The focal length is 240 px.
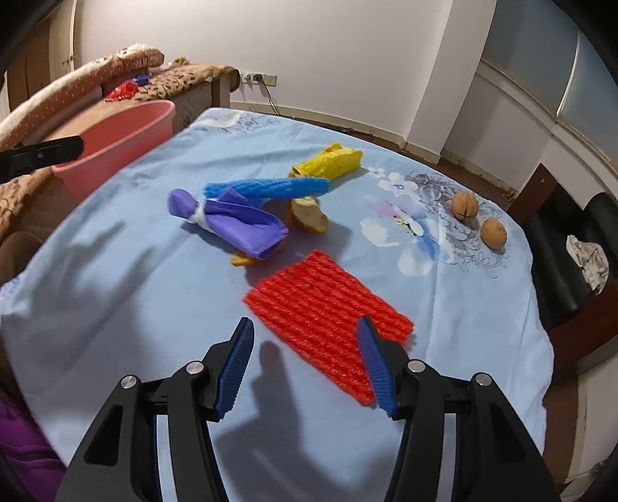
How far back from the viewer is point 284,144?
0.28 metres

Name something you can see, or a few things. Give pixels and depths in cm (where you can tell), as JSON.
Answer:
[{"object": "red foam net", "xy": [328, 324]}, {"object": "blue foam net", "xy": [270, 189]}, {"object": "yellow wrapper", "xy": [332, 162], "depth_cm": 22.8}, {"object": "purple tied bag", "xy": [232, 220], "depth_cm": 15.4}]

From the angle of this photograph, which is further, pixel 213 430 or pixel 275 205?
pixel 275 205

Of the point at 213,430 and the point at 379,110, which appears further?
the point at 379,110

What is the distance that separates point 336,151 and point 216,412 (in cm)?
25.5

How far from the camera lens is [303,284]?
0.15 meters

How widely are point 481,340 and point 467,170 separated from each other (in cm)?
205.8

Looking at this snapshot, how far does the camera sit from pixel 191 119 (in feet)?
2.22

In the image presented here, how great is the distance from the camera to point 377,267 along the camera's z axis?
18.4 centimetres

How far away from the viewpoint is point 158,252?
163 millimetres

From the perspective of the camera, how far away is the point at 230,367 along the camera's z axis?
0.259ft

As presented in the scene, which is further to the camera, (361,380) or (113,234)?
(113,234)

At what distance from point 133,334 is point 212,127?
292 millimetres

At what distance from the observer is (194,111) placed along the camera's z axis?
66.9 cm

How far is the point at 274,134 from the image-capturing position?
0.29 metres

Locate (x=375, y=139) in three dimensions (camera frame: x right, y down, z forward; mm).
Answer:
(487, -872, 1492)

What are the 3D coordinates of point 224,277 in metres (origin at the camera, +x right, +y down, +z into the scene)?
(-0.058, 0.011, 0.160)

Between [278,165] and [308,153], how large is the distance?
44 mm
